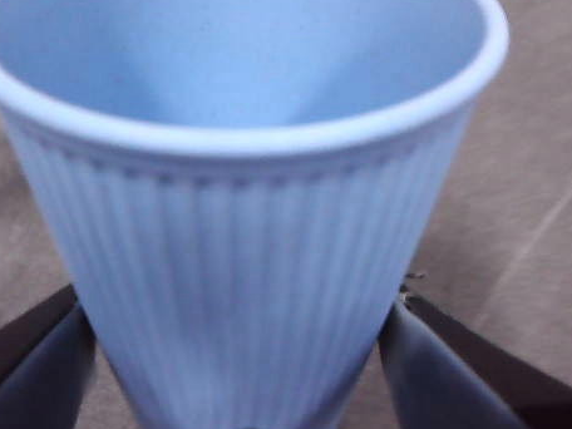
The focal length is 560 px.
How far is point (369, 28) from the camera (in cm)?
10.3
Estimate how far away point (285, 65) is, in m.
0.117
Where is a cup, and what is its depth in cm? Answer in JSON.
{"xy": [233, 102], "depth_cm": 12.3}
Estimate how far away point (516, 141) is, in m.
0.306
